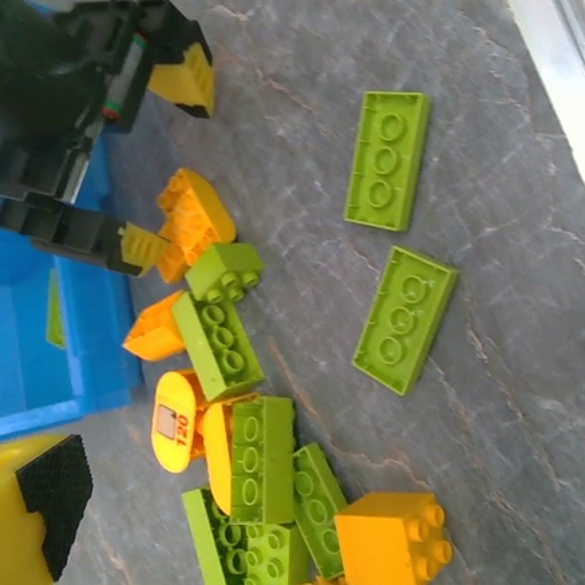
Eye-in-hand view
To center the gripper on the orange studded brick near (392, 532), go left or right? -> right
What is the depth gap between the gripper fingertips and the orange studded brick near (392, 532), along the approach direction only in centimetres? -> 8.6
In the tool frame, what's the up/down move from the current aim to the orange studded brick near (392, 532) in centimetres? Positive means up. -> -13.2
